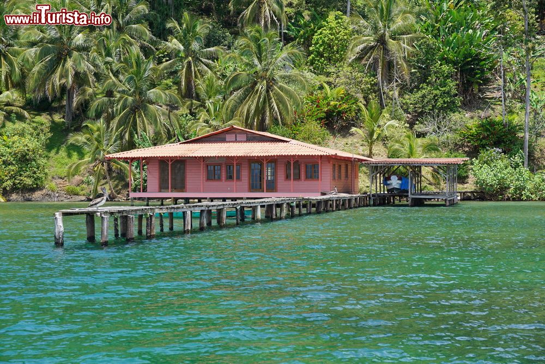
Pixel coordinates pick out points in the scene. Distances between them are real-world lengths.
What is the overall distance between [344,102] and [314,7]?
16972 mm

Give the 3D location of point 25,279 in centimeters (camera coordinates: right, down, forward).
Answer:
(-574, 227, 1388)

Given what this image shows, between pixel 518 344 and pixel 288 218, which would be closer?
pixel 518 344

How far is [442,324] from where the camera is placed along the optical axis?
9641mm

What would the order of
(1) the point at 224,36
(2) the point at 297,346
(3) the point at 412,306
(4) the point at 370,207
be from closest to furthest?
1. (2) the point at 297,346
2. (3) the point at 412,306
3. (4) the point at 370,207
4. (1) the point at 224,36

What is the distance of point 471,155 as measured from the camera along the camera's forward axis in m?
52.5

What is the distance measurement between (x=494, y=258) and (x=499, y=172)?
1191 inches

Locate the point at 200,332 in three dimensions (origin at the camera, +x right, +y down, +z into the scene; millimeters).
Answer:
(-1130, 2346, 9352)

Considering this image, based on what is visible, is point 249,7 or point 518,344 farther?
point 249,7

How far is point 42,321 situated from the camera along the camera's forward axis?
1009cm

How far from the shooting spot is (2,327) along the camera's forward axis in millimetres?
9703

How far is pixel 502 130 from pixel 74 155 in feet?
121

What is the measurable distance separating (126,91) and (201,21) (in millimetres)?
20938

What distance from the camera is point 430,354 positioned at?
27.1 feet

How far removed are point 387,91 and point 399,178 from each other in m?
16.2

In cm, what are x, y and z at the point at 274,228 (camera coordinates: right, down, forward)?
(8, 199, 2570)

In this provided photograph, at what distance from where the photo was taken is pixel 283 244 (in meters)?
20.0

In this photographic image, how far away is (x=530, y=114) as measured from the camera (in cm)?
5238

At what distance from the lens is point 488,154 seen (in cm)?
4738

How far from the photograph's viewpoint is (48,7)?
51.5m

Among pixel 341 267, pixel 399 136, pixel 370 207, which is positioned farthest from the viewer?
pixel 399 136

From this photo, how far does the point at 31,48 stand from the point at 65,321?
50.2 metres

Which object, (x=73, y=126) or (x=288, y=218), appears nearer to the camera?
(x=288, y=218)
